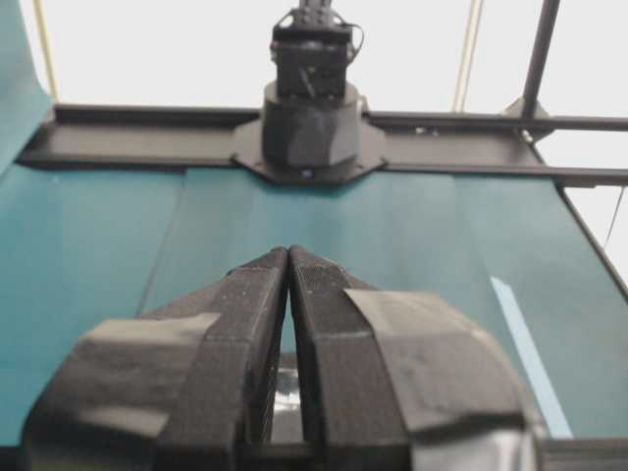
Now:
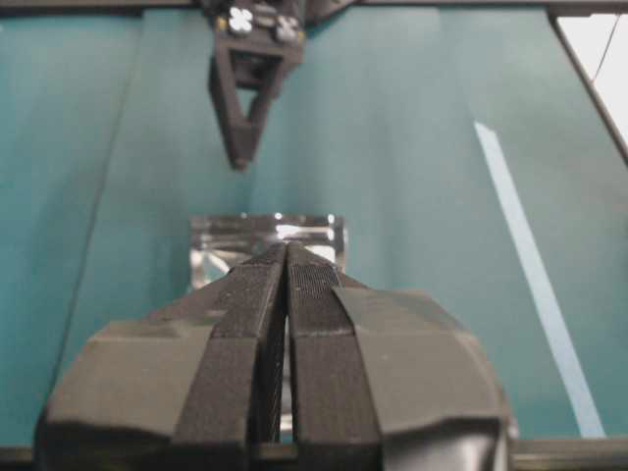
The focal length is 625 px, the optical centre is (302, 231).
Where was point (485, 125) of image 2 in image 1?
[500, 279]
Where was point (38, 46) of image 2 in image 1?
[91, 194]
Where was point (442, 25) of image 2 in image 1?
[457, 190]
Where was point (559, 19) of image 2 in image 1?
[566, 190]
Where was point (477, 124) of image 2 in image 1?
[493, 278]
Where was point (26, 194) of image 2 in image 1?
[67, 321]
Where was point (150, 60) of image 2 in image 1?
[191, 210]
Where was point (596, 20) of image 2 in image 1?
[601, 191]
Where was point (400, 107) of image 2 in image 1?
[420, 260]
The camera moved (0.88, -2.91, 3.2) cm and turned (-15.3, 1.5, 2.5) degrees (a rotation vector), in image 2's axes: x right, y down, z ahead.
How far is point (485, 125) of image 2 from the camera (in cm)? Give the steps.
In image 1: (500, 279)
Lens distortion: small
Without the rotation = (500, 279) rotated by (15.3, -1.5, -2.5) degrees = (484, 102)
Parallax in y = 102 - 125 = -23 px
Pixels from centre = 102 - 231 = -129 px
Depth = (focal length × move down - pixels from centre × move ahead) / parallax = (625 × (-2.91) - (-129) × 3.2) / (-23) = (-1818.75 - (-412.8)) / (-23) = -1405.95 / (-23) = 61.1 cm
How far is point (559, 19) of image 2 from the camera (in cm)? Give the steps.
In image 1: (566, 190)
Lens distortion: small
Without the rotation = (566, 190) rotated by (15.3, -1.5, -2.5) degrees = (556, 5)
Parallax in y = 5 - 19 = -14 px
Pixels from centre = 5 - 231 = -226 px
Depth = (focal length × move down - pixels from centre × move ahead) / parallax = (625 × (-2.91) - (-226) × 3.2) / (-14) = (-1818.75 - (-723.2)) / (-14) = -1095.55 / (-14) = 78.3 cm
